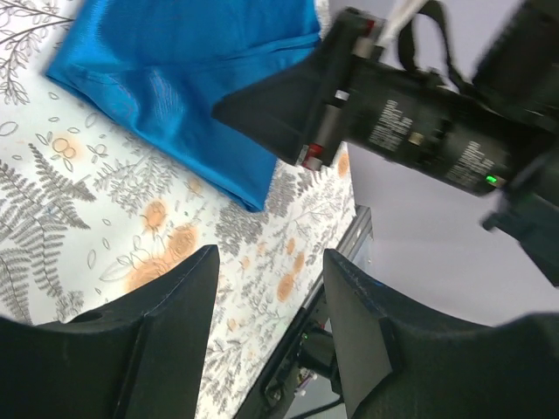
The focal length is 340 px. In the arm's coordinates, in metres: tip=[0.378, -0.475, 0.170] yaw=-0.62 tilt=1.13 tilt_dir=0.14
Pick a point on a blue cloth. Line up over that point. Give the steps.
Blue cloth: pixel (154, 63)
Going straight down, the gripper lands at: (92, 215)
Offset right in the image ~ 0.044 m
Offset up in the image ~ 0.100 m
Image right, in the arm's axes = (cos(yaw), sin(yaw)) = (cos(-0.62), sin(-0.62)) = (0.814, -0.581)
Image up, in the arm's axes = (-sin(yaw), cos(yaw)) = (0.581, 0.814)
Move = offset right * image right + offset up * image up = 0.044 * (0.814, -0.581) + 0.100 * (0.581, 0.814) = (0.094, 0.056) m
Target = tip + move = (0.378, -0.475) + (0.094, 0.056) = (0.472, -0.419) m
Length of the move = sqrt(0.094**2 + 0.056**2) = 0.109 m
Lined up to begin with (within 0.02 m)? 0.109 >= 0.02, so no
